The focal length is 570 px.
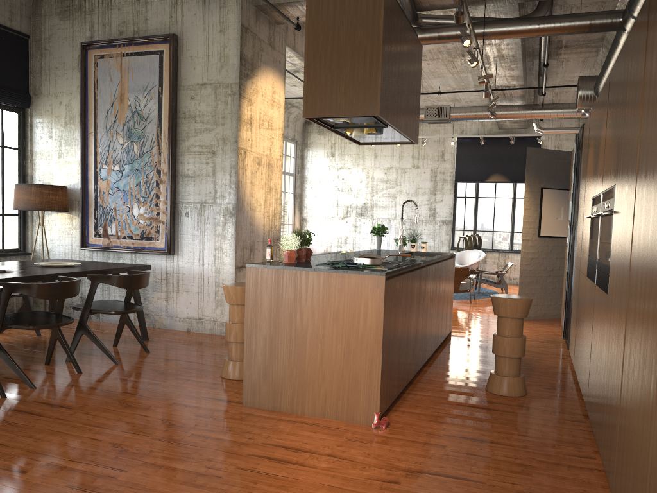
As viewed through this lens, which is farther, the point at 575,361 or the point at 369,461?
the point at 575,361

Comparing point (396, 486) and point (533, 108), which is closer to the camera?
point (396, 486)

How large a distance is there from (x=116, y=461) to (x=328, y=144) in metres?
16.3

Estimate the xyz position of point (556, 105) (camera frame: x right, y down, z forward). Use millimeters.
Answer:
(5131, -3581, 12794)

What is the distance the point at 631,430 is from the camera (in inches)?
116

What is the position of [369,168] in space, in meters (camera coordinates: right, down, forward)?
(1.34, -3.17, 18.70)

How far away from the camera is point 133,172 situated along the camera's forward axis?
8373 millimetres

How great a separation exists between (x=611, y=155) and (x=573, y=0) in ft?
19.3

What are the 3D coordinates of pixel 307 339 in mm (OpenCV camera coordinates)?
(-181, 626, 4788)

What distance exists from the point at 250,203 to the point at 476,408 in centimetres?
454

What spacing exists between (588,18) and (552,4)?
1.24 meters

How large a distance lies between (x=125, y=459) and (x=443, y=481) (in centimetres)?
212

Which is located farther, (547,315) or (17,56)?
(547,315)

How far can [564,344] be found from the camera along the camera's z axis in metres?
8.30

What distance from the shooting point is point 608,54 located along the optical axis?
8.68 meters

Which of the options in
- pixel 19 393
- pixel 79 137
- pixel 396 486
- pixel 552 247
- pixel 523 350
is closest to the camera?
pixel 396 486

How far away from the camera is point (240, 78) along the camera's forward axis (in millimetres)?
7810

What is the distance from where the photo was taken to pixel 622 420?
10.5 feet

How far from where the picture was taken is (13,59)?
870 centimetres

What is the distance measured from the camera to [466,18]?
19.6 feet

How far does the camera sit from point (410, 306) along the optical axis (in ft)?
18.2

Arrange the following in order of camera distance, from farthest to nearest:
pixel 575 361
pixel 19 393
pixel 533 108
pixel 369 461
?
pixel 533 108, pixel 575 361, pixel 19 393, pixel 369 461

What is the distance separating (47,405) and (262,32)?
19.4 feet
